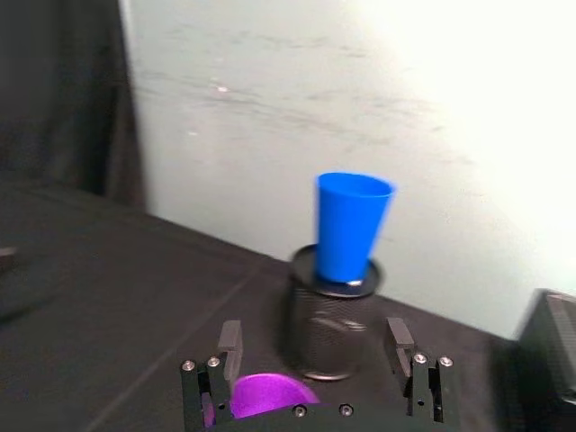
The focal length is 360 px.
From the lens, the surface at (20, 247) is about 46.3 cm away.
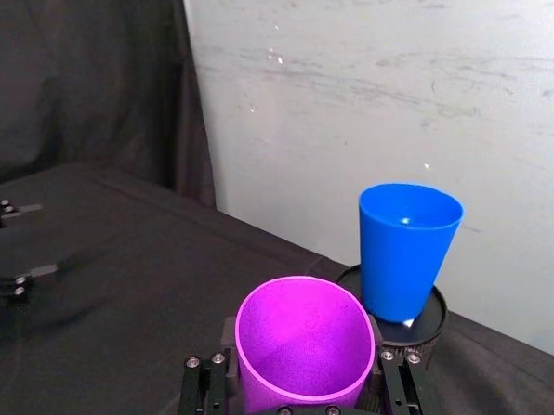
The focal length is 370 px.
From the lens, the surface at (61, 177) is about 69.4 cm away.
